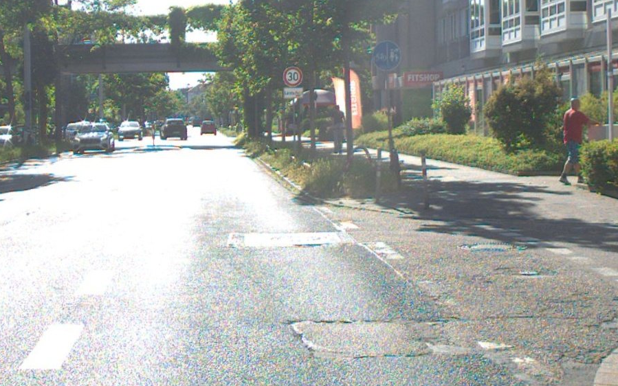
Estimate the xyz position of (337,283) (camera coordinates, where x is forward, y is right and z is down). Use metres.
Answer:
(10.24, 0.25, 0.78)

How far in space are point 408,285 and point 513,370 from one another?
313cm

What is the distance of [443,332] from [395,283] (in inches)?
79.0

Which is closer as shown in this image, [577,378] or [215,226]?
[577,378]

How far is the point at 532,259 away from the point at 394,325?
11.9ft

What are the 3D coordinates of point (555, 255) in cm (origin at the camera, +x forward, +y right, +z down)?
(1181, 255, 62)

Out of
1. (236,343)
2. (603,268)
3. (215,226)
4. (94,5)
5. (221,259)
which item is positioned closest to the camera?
(236,343)

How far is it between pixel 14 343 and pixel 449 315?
130 inches

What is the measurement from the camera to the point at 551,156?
2579 cm

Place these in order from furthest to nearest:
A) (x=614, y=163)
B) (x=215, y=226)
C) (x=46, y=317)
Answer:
(x=614, y=163) → (x=215, y=226) → (x=46, y=317)

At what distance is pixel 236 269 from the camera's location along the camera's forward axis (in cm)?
1102

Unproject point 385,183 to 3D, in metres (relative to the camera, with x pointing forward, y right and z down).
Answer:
(22.38, 1.52, -0.18)

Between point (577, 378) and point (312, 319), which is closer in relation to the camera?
point (577, 378)

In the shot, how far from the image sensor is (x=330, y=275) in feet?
34.5

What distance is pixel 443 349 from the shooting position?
737 cm

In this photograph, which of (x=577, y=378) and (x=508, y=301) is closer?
(x=577, y=378)

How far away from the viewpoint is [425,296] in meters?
9.31

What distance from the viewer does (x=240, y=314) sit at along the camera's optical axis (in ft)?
28.2

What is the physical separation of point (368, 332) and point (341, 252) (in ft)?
14.1

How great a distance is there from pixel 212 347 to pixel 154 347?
0.38 metres

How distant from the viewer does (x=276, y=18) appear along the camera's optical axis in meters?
35.4

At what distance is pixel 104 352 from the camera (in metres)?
7.19

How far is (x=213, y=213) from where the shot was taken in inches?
706
